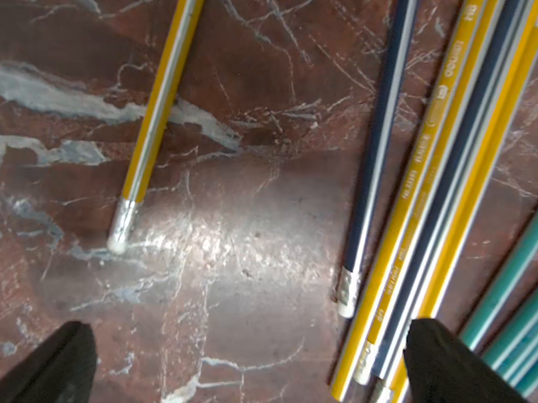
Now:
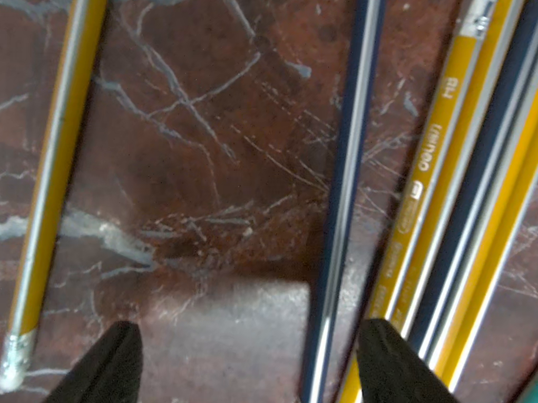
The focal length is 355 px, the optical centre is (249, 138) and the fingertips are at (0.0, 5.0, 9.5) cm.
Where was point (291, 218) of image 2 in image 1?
[347, 115]
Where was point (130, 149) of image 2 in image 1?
[231, 50]
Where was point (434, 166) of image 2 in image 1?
[457, 73]
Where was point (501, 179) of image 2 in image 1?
[501, 87]
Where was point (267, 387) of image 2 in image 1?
[319, 260]
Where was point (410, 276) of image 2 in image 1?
[433, 162]
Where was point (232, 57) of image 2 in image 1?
out of view
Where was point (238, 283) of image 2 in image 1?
[303, 169]
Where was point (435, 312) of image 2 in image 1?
[449, 194]
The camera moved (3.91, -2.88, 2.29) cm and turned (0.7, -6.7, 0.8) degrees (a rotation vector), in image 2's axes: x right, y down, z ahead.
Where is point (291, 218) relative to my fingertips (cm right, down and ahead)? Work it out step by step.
Match in image 1: (347, 115)
Lens distortion: small
Without the rotation = (347, 115) rotated by (-0.7, 6.7, -0.8) degrees = (393, 117)
Disparity in x = 393 - 291 = 102 px
Pixels from centre = 393 - 249 = 144 px
Depth = (focal length * move right - pixels from centre * move ahead) / disparity = (355 * 3.91 - 144 * 2.29) / 102 = (1388.05 - 329.76) / 102 = 1058.29 / 102 = 10.4 cm
Right of the camera = (x - centre x) * depth / focal length = (291 - 249) * 10.4 / 355 = 1.2 cm
Down from the camera = (y - centre y) * depth / focal length = (218 - 138) * 10.4 / 355 = 2.3 cm
From the fingertips = (right, down, depth) - fingertips = (1.2, 2.3, 10.4) - (0.0, 5.0, 9.5) = (1.2, -2.7, 0.9) cm
Between the fingers? no
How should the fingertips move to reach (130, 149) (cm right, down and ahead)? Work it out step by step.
Match in image 1: (231, 50)
Lens distortion: small
Without the rotation = (231, 50) rotated by (-0.7, 6.7, -0.8) degrees = (271, 55)
Disparity in x = 271 - 130 = 141 px
Pixels from centre = 271 - 249 = 22 px
Depth = (focal length * move right - pixels from centre * move ahead) / disparity = (355 * 3.91 - 22 * 2.29) / 141 = (1388.05 - 50.38) / 141 = 1337.67 / 141 = 9.5 cm
Right of the camera = (x - centre x) * depth / focal length = (130 - 249) * 9.5 / 355 = -3.2 cm
Down from the camera = (y - centre y) * depth / focal length = (149 - 138) * 9.5 / 355 = 0.3 cm
From the fingertips = (right, down, depth) - fingertips = (-3.2, 0.3, 9.5) - (0.0, 5.0, 9.5) = (-3.2, -4.7, 0.0) cm
Between the fingers? no
